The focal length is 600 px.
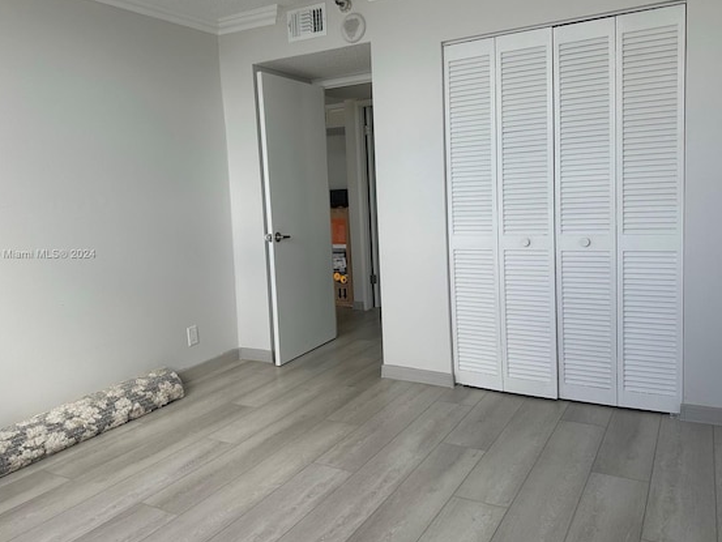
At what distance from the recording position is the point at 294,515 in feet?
7.54

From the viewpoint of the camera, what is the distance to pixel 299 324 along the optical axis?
4.37m

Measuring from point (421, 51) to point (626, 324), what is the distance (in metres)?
1.84

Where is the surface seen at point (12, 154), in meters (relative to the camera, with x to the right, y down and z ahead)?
(-1.69, -0.56, 2.86)

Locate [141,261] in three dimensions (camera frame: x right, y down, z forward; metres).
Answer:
(-1.32, -0.06, 3.58)

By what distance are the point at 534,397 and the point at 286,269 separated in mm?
1834

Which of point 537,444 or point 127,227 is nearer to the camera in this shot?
point 537,444

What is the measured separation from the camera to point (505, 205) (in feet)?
10.8

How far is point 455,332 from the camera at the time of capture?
358 centimetres

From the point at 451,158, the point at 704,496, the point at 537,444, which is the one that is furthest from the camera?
the point at 451,158

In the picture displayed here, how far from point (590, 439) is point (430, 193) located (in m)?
1.54

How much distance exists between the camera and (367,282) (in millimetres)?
5888

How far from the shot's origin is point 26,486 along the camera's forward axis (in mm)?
2614

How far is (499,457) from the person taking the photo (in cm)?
270

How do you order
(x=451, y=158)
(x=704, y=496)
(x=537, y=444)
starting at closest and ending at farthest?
(x=704, y=496) → (x=537, y=444) → (x=451, y=158)

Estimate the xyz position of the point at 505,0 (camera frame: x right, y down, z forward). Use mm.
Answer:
(759, -1417, 3135)

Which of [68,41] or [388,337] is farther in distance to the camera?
[388,337]

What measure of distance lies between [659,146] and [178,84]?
282 centimetres

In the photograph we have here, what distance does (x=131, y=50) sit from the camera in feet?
11.4

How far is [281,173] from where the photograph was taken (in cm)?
413

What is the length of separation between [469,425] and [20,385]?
2.24 metres

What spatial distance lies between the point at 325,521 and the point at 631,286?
188 centimetres

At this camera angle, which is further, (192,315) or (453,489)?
(192,315)
